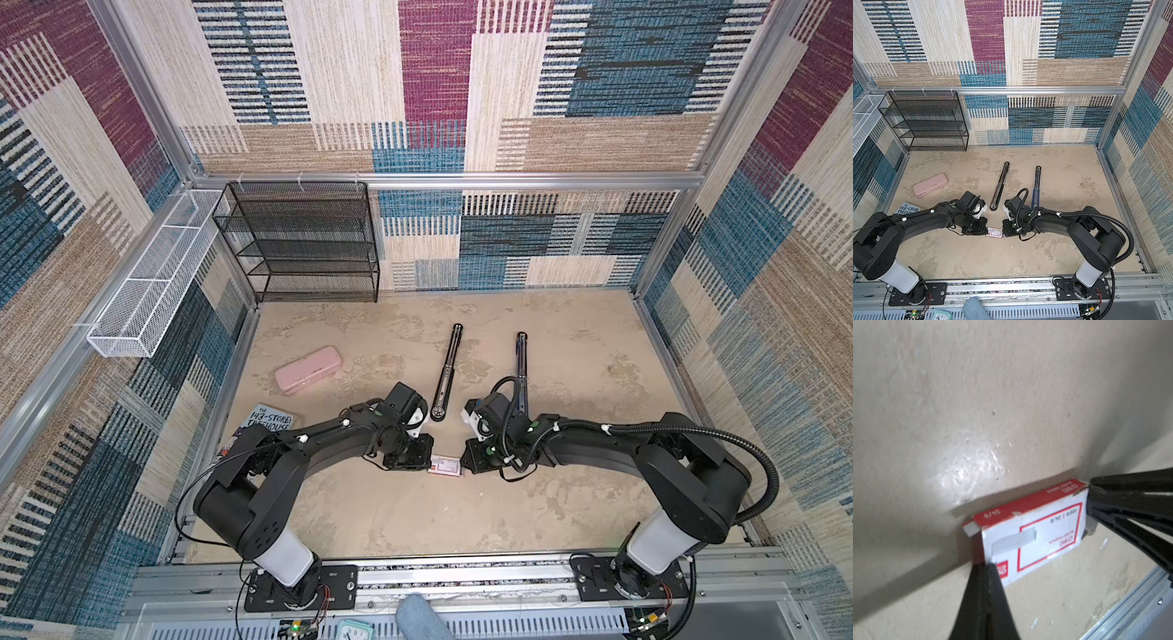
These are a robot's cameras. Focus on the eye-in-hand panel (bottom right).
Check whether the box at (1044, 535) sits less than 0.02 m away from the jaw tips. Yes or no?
No
